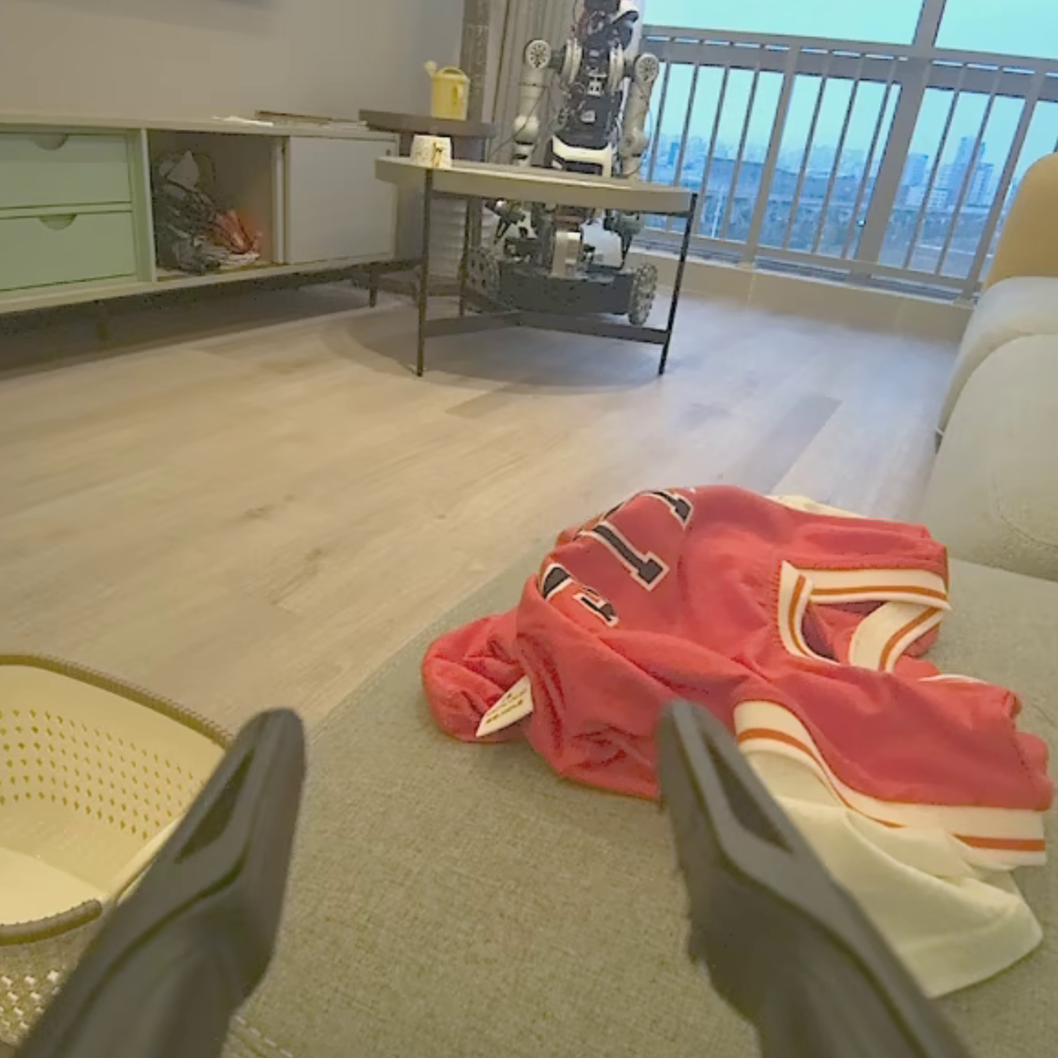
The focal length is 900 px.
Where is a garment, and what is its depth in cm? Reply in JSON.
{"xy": [731, 601], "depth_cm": 36.0}
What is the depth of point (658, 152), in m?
3.99
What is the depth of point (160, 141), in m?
2.36
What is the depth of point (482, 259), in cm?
296.2
